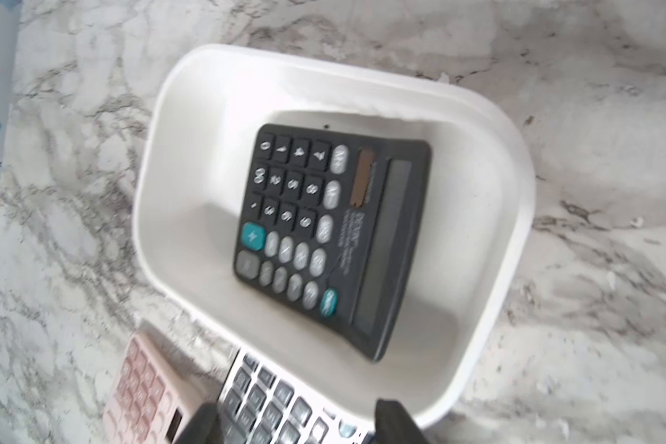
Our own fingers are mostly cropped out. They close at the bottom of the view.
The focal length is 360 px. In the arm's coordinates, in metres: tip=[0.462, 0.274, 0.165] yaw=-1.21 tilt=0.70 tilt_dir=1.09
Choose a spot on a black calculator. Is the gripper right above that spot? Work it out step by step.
Black calculator: at (335, 195)
Going straight down, the gripper lands at: (389, 336)
Error right in the picture ≈ -0.033 m
Error up in the picture ≈ 0.071 m
Picture right, in the arm's axes = (cos(yaw), sin(yaw)) = (cos(-1.21), sin(-1.21)) = (0.353, -0.936)
Picture up, in the arm's axes = (-sin(yaw), cos(yaw)) = (0.936, 0.353)
Move = error right × picture right + error up × picture up = -0.033 × (0.353, -0.936) + 0.071 × (0.936, 0.353) = (0.055, 0.056) m
New position = tip + move = (0.462, 0.274) + (0.055, 0.056) = (0.517, 0.330) m
Distance to move = √(0.055² + 0.056²) = 0.078 m
Lined up (within 0.02 m)? 0.078 ≥ 0.02, so no
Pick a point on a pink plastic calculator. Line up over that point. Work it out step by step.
Pink plastic calculator: at (151, 407)
Going straight down, the gripper lands at: (389, 336)
Error right in the picture ≈ -0.223 m
Error up in the picture ≈ -0.096 m
Picture right, in the arm's axes = (cos(yaw), sin(yaw)) = (cos(-1.21), sin(-1.21)) = (0.353, -0.936)
Picture up, in the arm's axes = (-sin(yaw), cos(yaw)) = (0.936, 0.353)
Move = error right × picture right + error up × picture up = -0.223 × (0.353, -0.936) + (-0.096) × (0.936, 0.353) = (-0.169, 0.175) m
New position = tip + move = (0.462, 0.274) + (-0.169, 0.175) = (0.293, 0.449) m
Distance to move = √((-0.169)² + 0.175²) = 0.243 m
Lined up before moving (within 0.02 m)? 0.243 ≥ 0.02, so no
